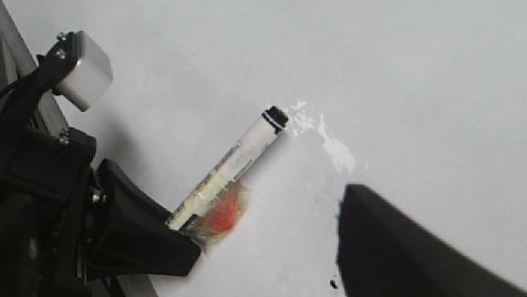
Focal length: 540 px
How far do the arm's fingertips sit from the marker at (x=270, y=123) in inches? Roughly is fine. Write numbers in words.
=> Eight inches.
